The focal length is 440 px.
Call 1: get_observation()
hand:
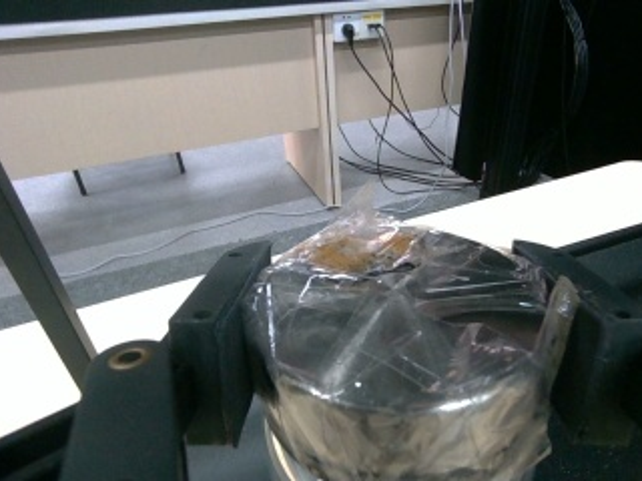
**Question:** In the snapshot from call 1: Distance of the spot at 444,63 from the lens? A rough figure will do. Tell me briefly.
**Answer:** It's 155 cm away.

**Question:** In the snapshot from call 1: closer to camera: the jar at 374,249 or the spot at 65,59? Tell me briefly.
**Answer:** The jar at 374,249 is closest.

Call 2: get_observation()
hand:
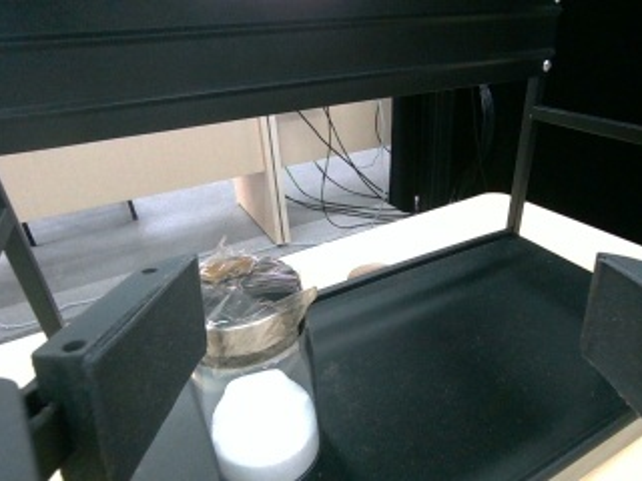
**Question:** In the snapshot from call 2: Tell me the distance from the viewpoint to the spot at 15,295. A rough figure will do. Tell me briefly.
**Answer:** I'd estimate 165 cm.

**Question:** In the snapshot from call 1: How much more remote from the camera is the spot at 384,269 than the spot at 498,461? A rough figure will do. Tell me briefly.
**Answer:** 2 cm more distance.

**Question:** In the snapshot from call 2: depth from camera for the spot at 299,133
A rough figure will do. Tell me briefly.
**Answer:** I'd say 165 cm.

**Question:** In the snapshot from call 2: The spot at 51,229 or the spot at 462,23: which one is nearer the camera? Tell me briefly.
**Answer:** the spot at 462,23

